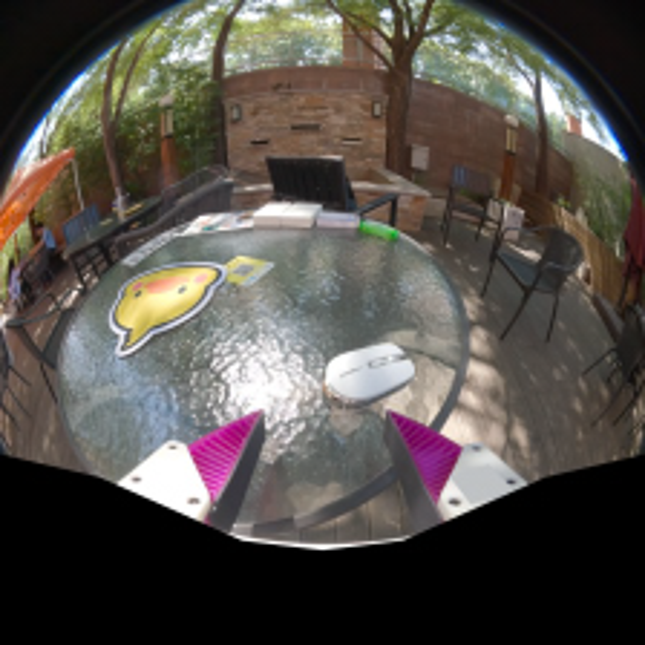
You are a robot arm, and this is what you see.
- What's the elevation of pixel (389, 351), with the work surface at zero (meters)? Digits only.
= 0.020
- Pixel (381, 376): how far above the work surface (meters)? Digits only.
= 0.017
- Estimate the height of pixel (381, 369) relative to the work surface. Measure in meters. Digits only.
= 0.019
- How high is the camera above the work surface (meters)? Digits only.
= 0.217
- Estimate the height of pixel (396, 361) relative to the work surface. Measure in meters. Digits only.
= 0.019
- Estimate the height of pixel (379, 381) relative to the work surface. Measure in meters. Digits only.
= 0.016
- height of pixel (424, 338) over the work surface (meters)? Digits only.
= 0.000
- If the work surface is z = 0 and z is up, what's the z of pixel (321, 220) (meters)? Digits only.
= 0.017
